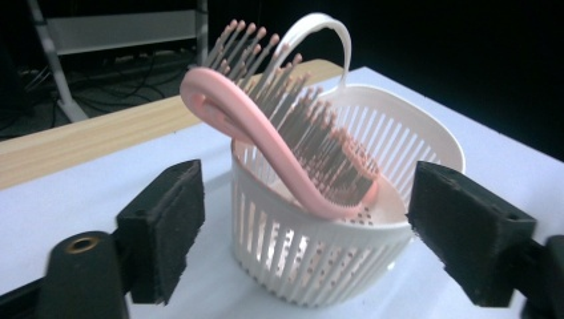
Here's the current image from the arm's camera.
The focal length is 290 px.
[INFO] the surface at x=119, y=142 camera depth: 31.8 cm
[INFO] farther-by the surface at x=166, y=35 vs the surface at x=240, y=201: 139.5 cm
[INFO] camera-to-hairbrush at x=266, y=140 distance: 10.0 cm
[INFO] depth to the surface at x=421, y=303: 21.5 cm
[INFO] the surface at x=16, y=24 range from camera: 142.2 cm
